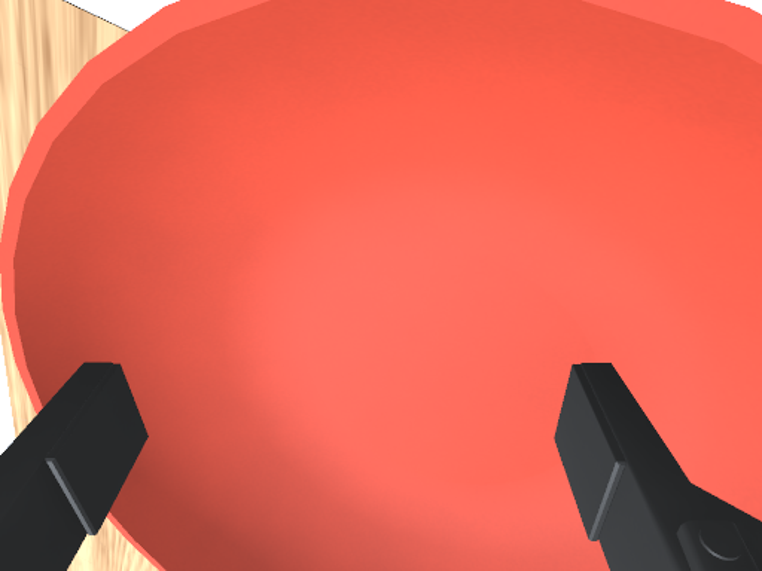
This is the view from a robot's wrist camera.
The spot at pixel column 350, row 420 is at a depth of 13.9 cm.
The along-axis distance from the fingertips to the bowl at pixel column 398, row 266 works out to 2.1 cm.
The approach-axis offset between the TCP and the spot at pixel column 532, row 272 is 1.3 cm.
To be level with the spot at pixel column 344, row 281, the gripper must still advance 2.4 cm.
